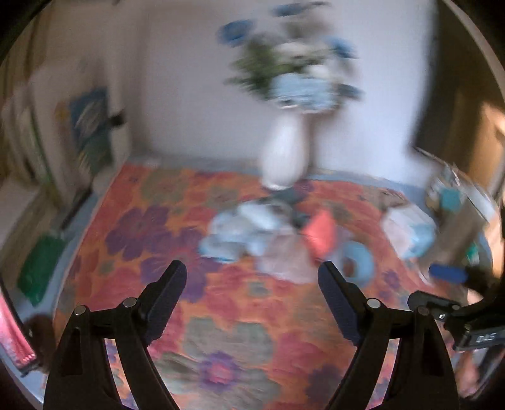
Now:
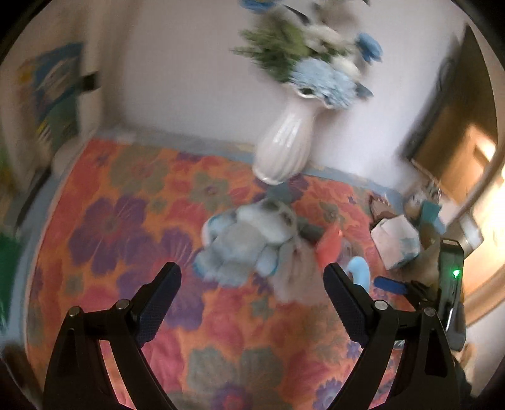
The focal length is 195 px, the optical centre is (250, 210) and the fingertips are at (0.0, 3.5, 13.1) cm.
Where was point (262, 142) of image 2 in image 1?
[262, 154]
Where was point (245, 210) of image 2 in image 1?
[244, 206]
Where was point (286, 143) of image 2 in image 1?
[283, 151]
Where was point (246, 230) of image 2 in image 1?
[246, 224]
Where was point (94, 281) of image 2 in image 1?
[123, 264]
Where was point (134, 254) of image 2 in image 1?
[157, 245]
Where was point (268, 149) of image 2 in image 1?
[267, 160]
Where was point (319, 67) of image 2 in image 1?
[296, 79]
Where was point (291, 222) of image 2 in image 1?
[283, 212]
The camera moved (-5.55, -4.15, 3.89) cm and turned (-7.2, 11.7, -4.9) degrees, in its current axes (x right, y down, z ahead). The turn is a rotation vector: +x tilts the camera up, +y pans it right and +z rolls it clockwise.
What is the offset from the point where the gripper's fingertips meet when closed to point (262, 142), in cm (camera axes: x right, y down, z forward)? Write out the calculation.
Same point in image 1: (262, 154)
Lens distortion: small
Without the rotation = (262, 154) rotated by (7.2, -11.7, 4.9) degrees = (228, 125)
Shift in x = 228 - 262 = -34 px
Pixels from centre = 228 - 250 = -22 px
Depth = (focal length * move right - pixels from centre * move ahead) / shift = (195 * (-5.55) - (-22) * 3.89) / (-34) = (-1082.25 - (-85.58)) / (-34) = -996.67 / (-34) = 29.3 cm
Right of the camera ≈ 1.8 cm
Down from the camera ≈ -10.8 cm
Offset = (right, down, depth) - fingertips = (1.8, -10.8, 29.3) - (0.0, 3.5, 13.1) = (1.8, -14.3, 16.2) cm
Between the fingers? no
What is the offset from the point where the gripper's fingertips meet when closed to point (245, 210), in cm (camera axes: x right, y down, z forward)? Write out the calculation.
Same point in image 1: (244, 206)
Lens distortion: small
Without the rotation = (244, 206) rotated by (7.2, -11.7, 4.9) degrees = (204, 179)
Shift in x = 204 - 245 = -41 px
Pixels from centre = 204 - 250 = -46 px
Depth = (focal length * move right - pixels from centre * move ahead) / shift = (195 * (-5.55) - (-46) * 3.89) / (-41) = (-1082.25 - (-178.94)) / (-41) = -903.31 / (-41) = 22.0 cm
Right of the camera = (x - centre x) * depth / focal length = (245 - 250) * 22.0 / 195 = -0.6 cm
Down from the camera = (y - centre y) * depth / focal length = (210 - 210) * 22.0 / 195 = 0.0 cm
Offset = (right, down, depth) - fingertips = (-0.6, 0.0, 22.0) - (0.0, 3.5, 13.1) = (-0.6, -3.5, 8.9) cm
Between the fingers? no
